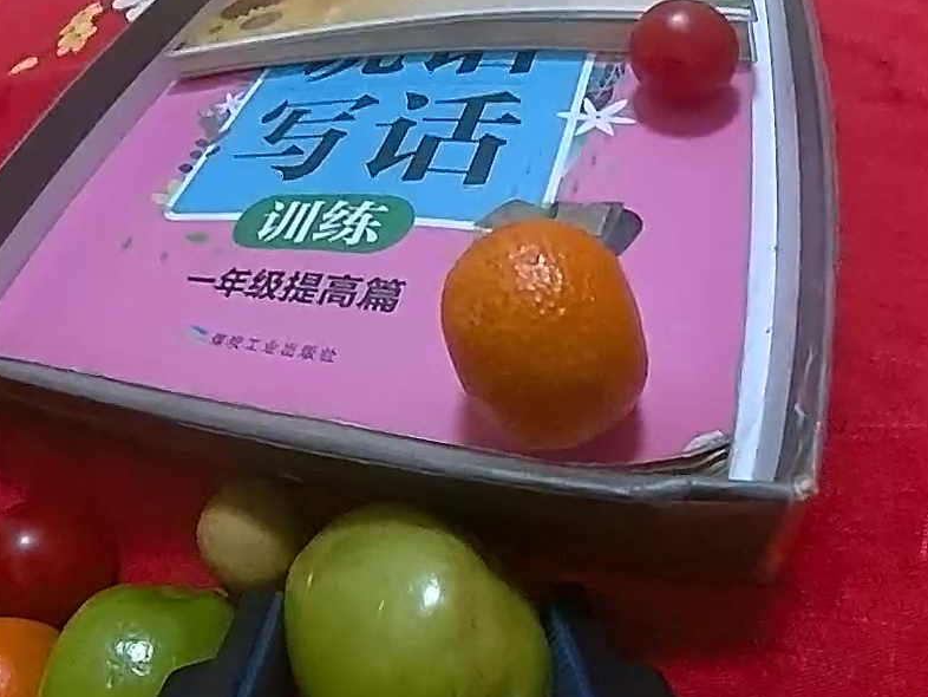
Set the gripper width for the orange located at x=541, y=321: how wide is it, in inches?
approximately 1.2 in
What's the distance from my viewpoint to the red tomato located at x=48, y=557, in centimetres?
approximately 14.0 cm
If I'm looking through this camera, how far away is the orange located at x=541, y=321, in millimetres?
approximately 105 mm
